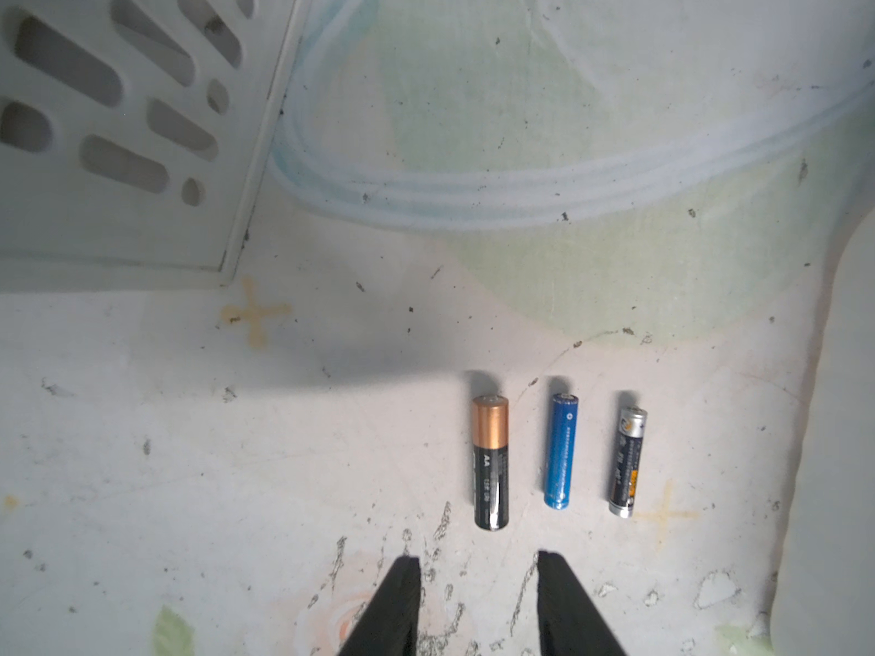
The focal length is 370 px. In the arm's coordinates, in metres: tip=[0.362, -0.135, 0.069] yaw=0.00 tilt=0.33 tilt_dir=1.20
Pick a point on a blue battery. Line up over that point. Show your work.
Blue battery: pixel (561, 451)
Where the gripper would land: (463, 453)
Gap right in the picture ≈ 0.038 m
Gap up in the picture ≈ 0.002 m
Picture right, in the arm's axes = (cos(yaw), sin(yaw)) = (cos(0.00), sin(0.00)) = (1.000, 0.000)
Picture up, in the arm's axes = (-sin(yaw), cos(yaw)) = (0.000, 1.000)
Move = gap right × picture right + gap up × picture up = 0.038 × (1.000, 0.000) + 0.002 × (0.000, 1.000) = (0.038, 0.002) m
Target = tip + move = (0.362, -0.135) + (0.038, 0.002) = (0.400, -0.133) m
Distance to move = √(0.038² + 0.002²) = 0.038 m
Already lined up (within 0.02 m)? 0.038 ≥ 0.02, so no
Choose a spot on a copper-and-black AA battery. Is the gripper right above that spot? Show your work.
Copper-and-black AA battery: pixel (491, 463)
Where the gripper would land: (463, 453)
Gap right in the picture ≈ 0.010 m
Gap up in the picture ≈ 0.001 m
Picture right, in the arm's axes = (cos(yaw), sin(yaw)) = (cos(0.00), sin(0.00)) = (1.000, 0.000)
Picture up, in the arm's axes = (-sin(yaw), cos(yaw)) = (0.000, 1.000)
Move = gap right × picture right + gap up × picture up = 0.010 × (1.000, 0.000) + 0.001 × (0.000, 1.000) = (0.010, 0.001) m
Target = tip + move = (0.362, -0.135) + (0.010, 0.001) = (0.372, -0.134) m
Distance to move = √(0.010² + 0.001²) = 0.010 m
Lined up (within 0.02 m)? 0.010 < 0.02, so yes
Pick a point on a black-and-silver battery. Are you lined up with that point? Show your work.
Black-and-silver battery: pixel (628, 463)
Where the gripper would land: (463, 453)
Gap right in the picture ≈ 0.066 m
Gap up in the picture ≈ -0.004 m
Picture right, in the arm's axes = (cos(yaw), sin(yaw)) = (cos(0.00), sin(0.00)) = (1.000, 0.000)
Picture up, in the arm's axes = (-sin(yaw), cos(yaw)) = (0.000, 1.000)
Move = gap right × picture right + gap up × picture up = 0.066 × (1.000, 0.000) + (-0.004) × (0.000, 1.000) = (0.066, -0.004) m
Target = tip + move = (0.362, -0.135) + (0.066, -0.004) = (0.428, -0.139) m
Distance to move = √(0.066² + (-0.004)²) = 0.066 m
Lined up (within 0.02 m)? 0.066 ≥ 0.02, so no
